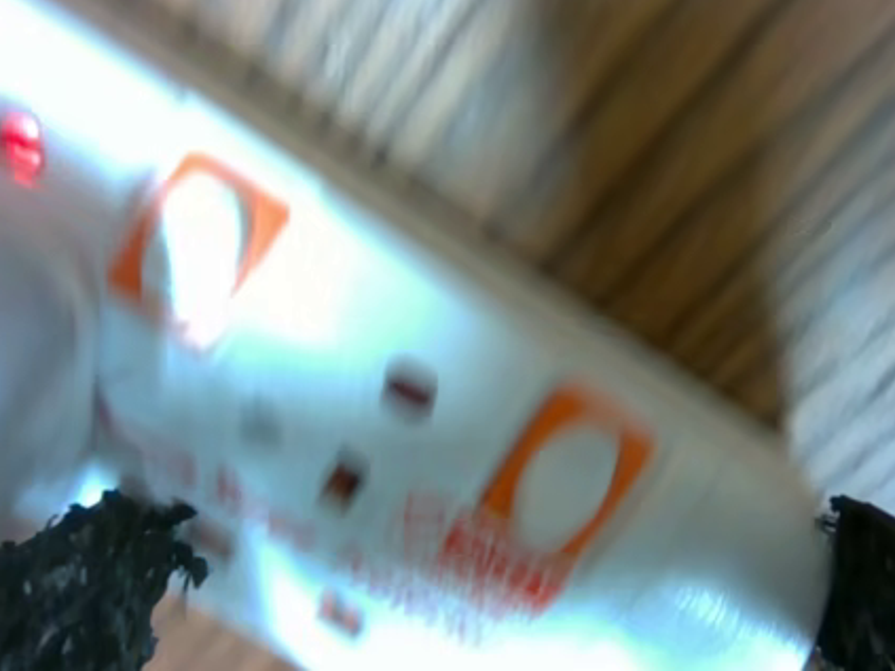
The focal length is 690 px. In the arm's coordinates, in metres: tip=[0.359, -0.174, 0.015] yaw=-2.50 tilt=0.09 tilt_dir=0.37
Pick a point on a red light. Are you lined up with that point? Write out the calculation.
Red light: pixel (20, 140)
Where the gripper would land: (498, 538)
Offset right in the picture ≈ -0.056 m
Offset up in the picture ≈ 0.053 m
Picture right, in the arm's axes = (cos(yaw), sin(yaw)) = (cos(-2.50), sin(-2.50)) = (-0.801, -0.598)
Picture up, in the arm's axes = (-sin(yaw), cos(yaw)) = (0.598, -0.801)
Move = offset right × picture right + offset up × picture up = -0.056 × (-0.801, -0.598) + 0.053 × (0.598, -0.801) = (0.077, -0.009) m
Goal = tip + move = (0.359, -0.174) + (0.077, -0.009) = (0.436, -0.183) m
Distance to move = √(0.077² + (-0.009)²) = 0.078 m
Lined up (within 0.02 m)? 0.078 ≥ 0.02, so no
